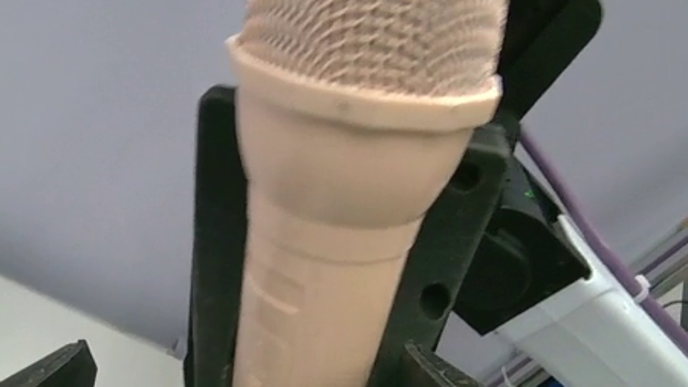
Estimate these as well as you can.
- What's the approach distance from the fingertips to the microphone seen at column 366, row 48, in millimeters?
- 8 millimeters
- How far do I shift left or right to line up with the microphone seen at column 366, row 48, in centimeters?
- Right 2.2 centimeters
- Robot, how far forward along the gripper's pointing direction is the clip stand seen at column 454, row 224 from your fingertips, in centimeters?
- 2.8 centimeters
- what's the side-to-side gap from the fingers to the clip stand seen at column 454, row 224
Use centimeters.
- Right 5.3 centimeters
